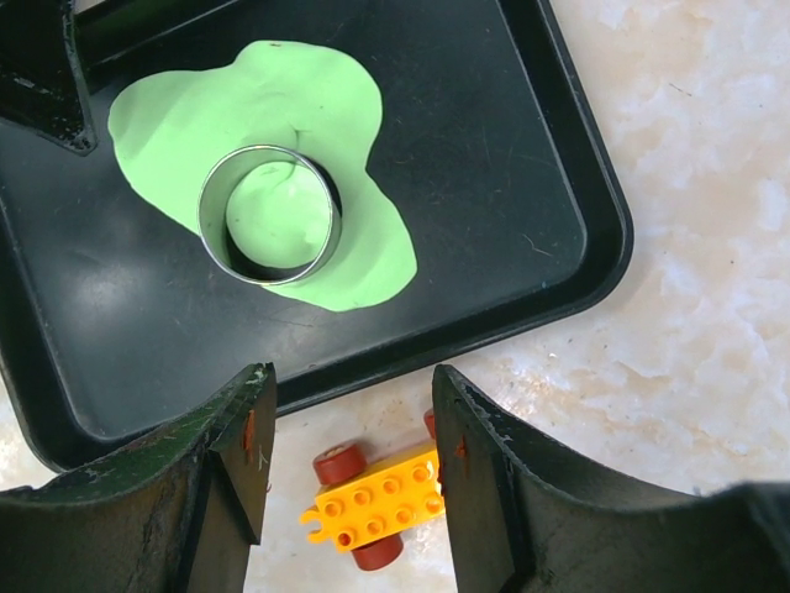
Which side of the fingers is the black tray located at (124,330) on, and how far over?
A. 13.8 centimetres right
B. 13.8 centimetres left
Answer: B
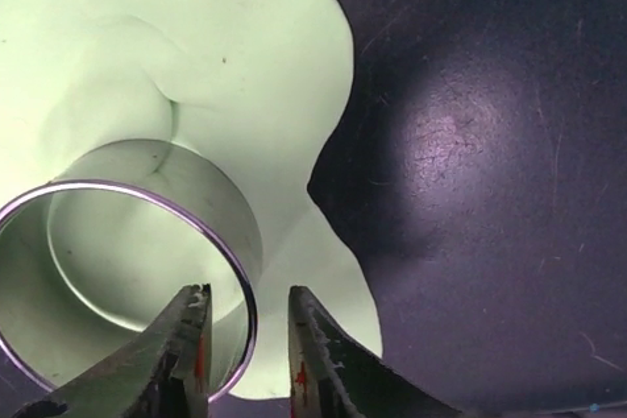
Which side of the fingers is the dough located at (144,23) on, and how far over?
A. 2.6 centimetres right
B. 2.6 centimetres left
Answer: B
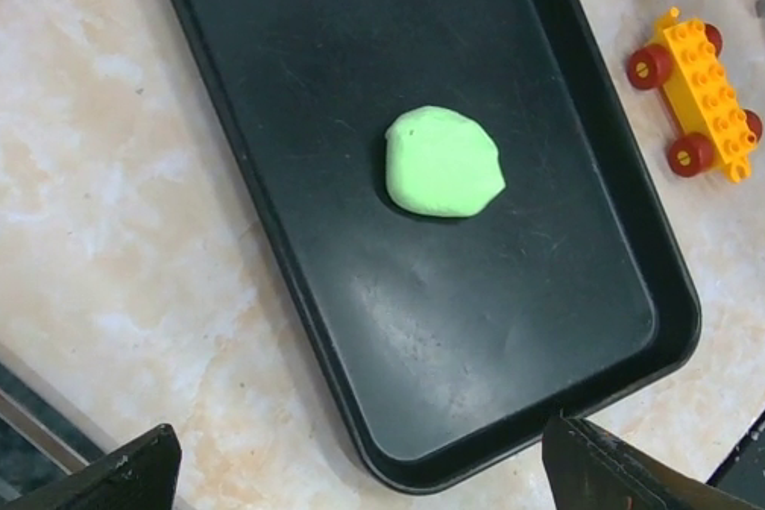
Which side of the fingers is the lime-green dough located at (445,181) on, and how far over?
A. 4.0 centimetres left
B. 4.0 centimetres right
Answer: B
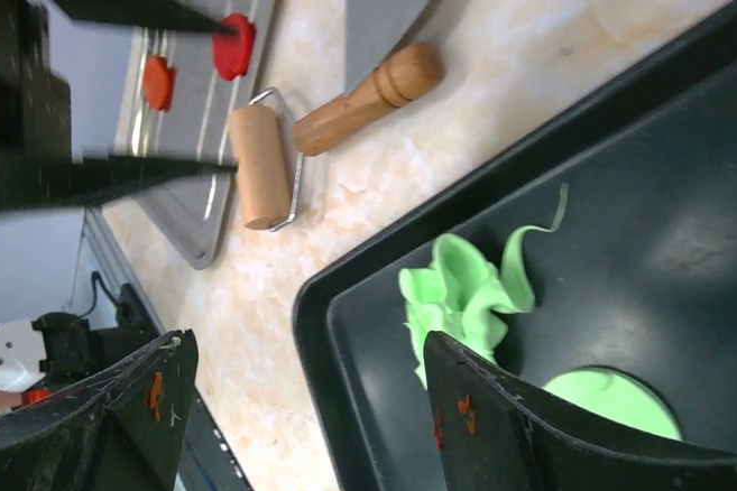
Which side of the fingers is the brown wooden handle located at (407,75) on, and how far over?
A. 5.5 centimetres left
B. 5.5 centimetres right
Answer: B
